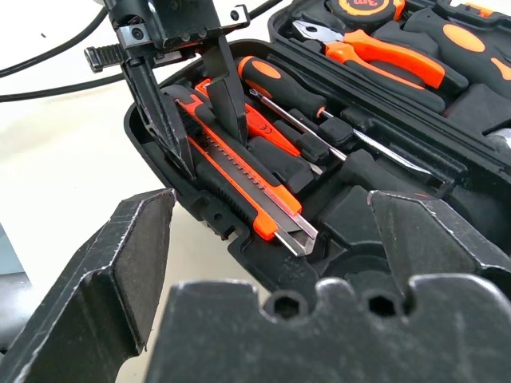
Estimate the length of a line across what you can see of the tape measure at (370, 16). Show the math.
Physical size ≈ 5.9 cm
Opposite edges: (335, 16), (400, 16)
Apparent size = 400 - 335 = 65 px
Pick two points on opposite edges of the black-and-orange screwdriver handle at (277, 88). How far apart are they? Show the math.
Physical size ≈ 2.3 cm
Opposite edges: (272, 98), (287, 73)
Apparent size = √((287 - 272)² + (98 - 73)²) = 29 px
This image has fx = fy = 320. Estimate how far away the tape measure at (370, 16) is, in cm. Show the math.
Depth = focal length · physical size / apparent size = 320 · 5.9 / 65 = 29.0 cm
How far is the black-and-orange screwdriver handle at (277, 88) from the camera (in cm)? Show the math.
Depth = focal length · physical size / apparent size = 320 · 2.3 / 29 = 25.4 cm
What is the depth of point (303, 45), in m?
0.252
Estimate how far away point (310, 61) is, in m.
0.247
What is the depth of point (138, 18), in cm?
15.6
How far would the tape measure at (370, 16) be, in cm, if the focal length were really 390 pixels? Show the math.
Depth = focal length · physical size / apparent size = 390 · 5.9 / 65 = 35.4 cm
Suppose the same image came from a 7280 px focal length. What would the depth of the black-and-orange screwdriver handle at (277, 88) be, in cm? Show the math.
Depth = focal length · physical size / apparent size = 7280 · 2.3 / 29 = 577.4 cm
